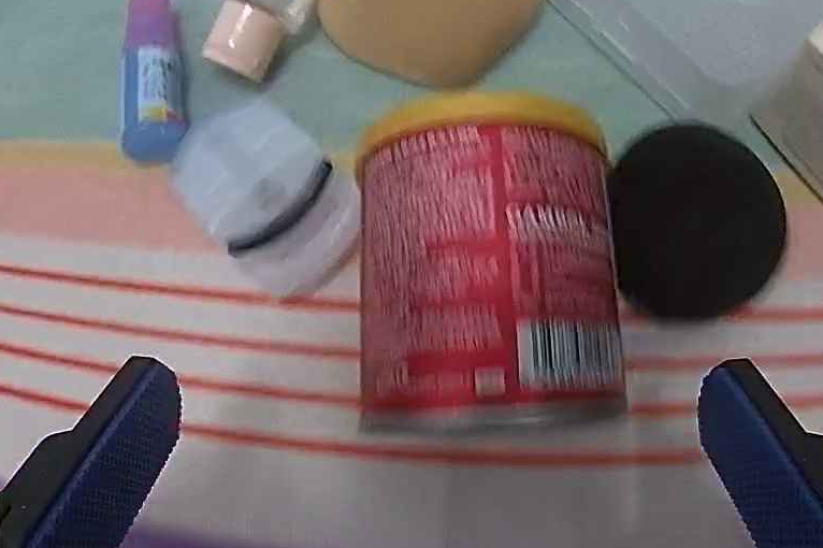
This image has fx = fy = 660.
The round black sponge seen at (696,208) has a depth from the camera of 161 millimetres.
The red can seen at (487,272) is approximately 48 millimetres in width.
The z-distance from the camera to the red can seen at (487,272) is 111 millimetres.
